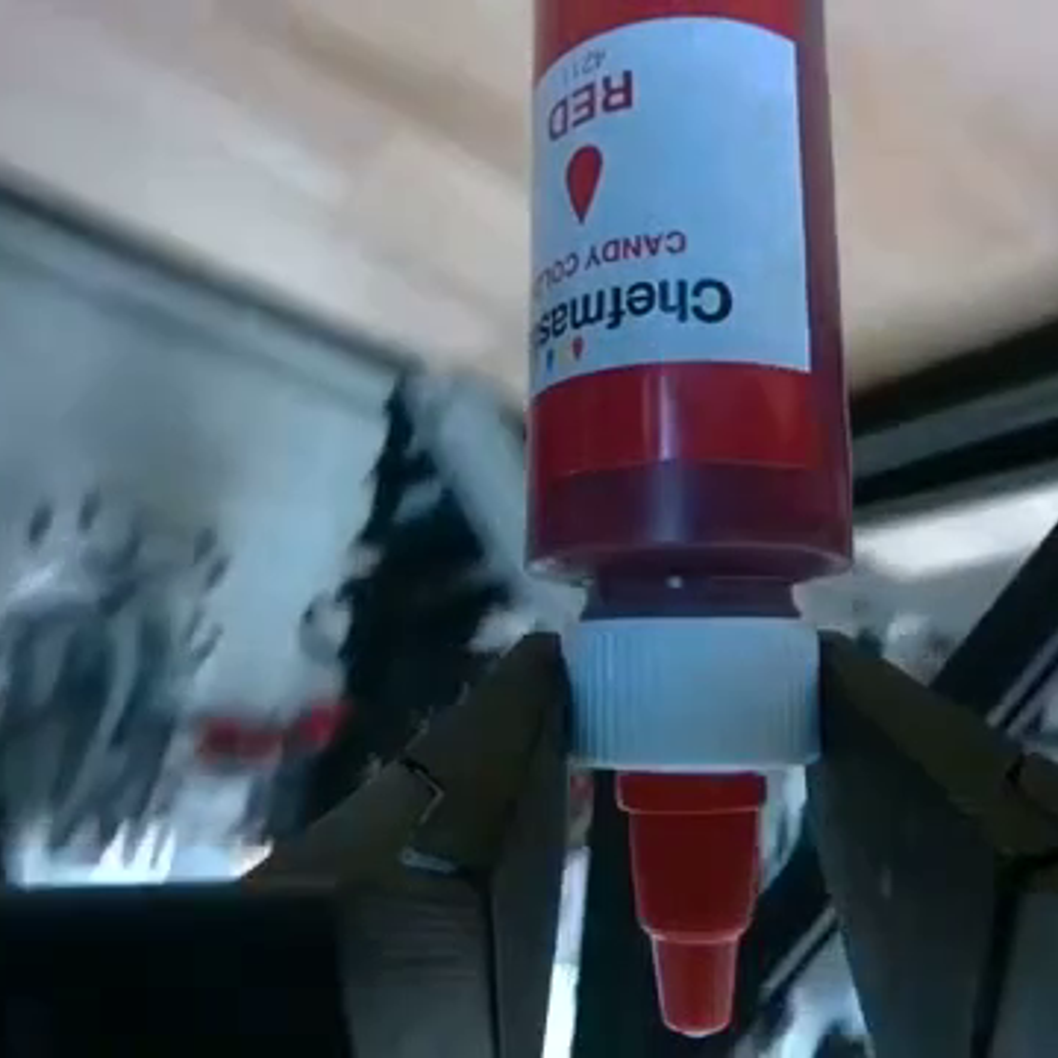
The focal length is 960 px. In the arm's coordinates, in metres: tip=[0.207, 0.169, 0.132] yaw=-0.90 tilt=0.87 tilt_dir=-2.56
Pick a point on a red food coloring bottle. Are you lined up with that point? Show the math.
Red food coloring bottle: pixel (683, 327)
Spot straight below the gripper: (706, 692)
Error right in the image ≈ -0.006 m
Error up in the image ≈ 0.024 m
Image right, in the arm's axes = (cos(yaw), sin(yaw)) = (cos(-0.90), sin(-0.90)) = (0.622, -0.783)
Image up, in the arm's axes = (-sin(yaw), cos(yaw)) = (0.783, 0.622)
Move = error right × image right + error up × image up = -0.006 × (0.622, -0.783) + 0.024 × (0.783, 0.622) = (0.015, 0.020) m
Goal = tip + move = (0.207, 0.169) + (0.015, 0.020) = (0.222, 0.189) m
Distance to move = √(0.015² + 0.020²) = 0.025 m
Lined up (within 0.02 m)? 0.025 ≥ 0.02, so no
